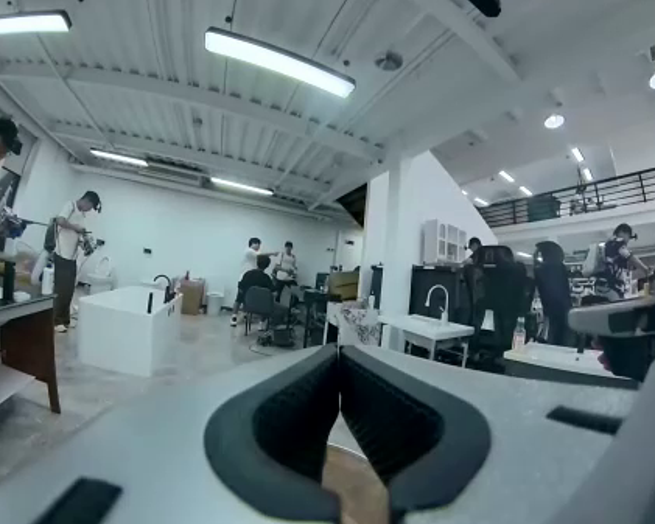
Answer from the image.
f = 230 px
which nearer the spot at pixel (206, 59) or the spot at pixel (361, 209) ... the spot at pixel (206, 59)
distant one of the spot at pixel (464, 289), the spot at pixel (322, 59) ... the spot at pixel (464, 289)
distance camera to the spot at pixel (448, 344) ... 1.62 m
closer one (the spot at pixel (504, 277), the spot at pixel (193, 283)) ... the spot at pixel (504, 277)
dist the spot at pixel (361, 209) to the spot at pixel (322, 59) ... 2.88 m
